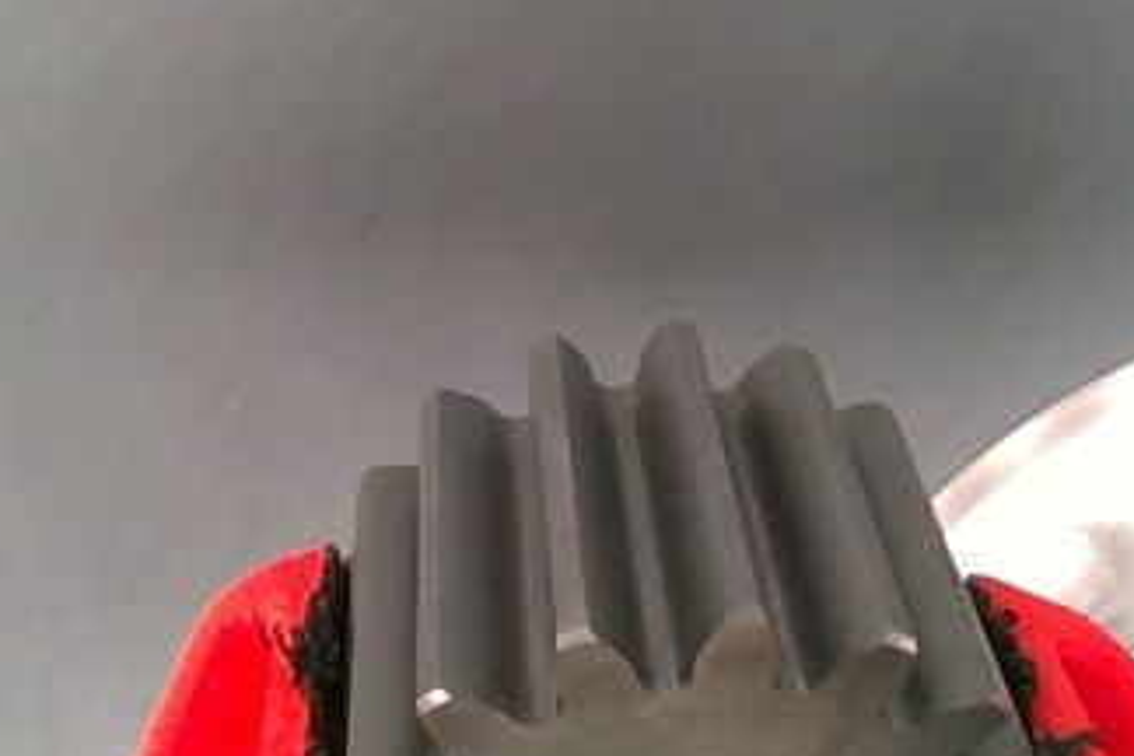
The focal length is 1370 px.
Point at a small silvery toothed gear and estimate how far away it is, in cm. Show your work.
Location: (684, 743)
Endpoints: (351, 673), (995, 673)
Apparent size = 995 - 351 = 644 px
Actual size ≈ 3.6 cm
Distance from the camera = focal length × actual size / apparent size = 1370 × 3.6 / 644 = 7.7 cm
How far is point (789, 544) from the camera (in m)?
0.078
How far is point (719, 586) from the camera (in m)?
0.071
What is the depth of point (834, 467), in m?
0.080
